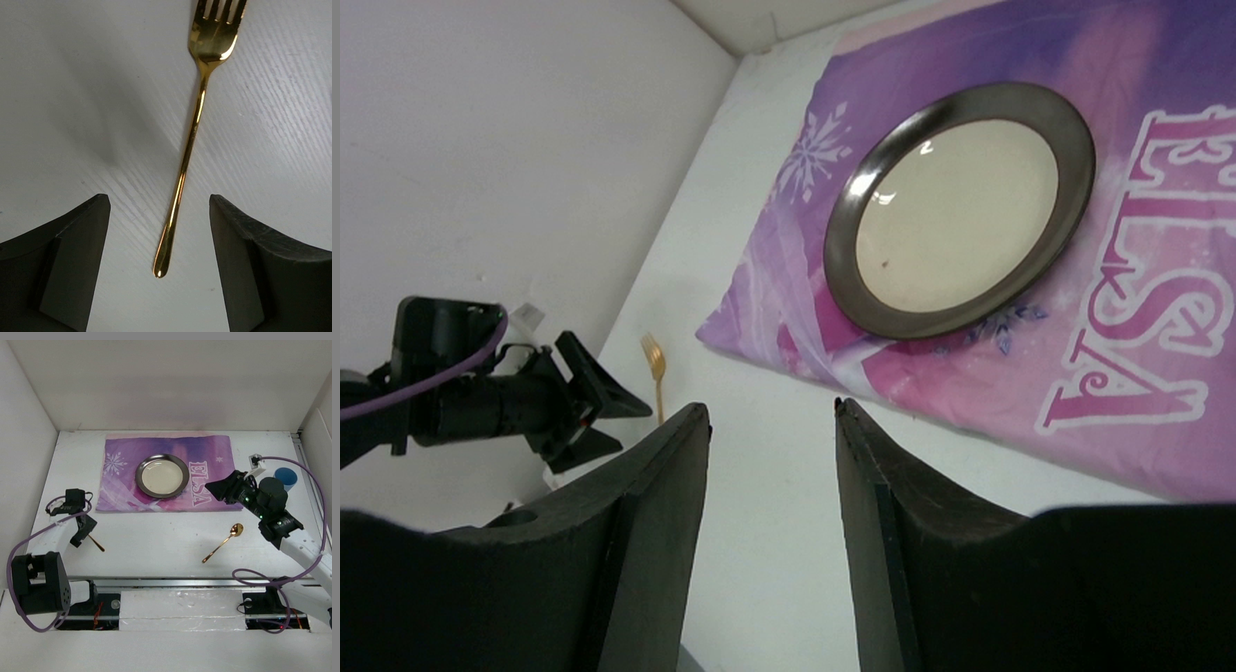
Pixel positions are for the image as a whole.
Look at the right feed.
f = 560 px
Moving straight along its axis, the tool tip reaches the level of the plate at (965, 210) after 27 centimeters.
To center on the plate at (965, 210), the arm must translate right.
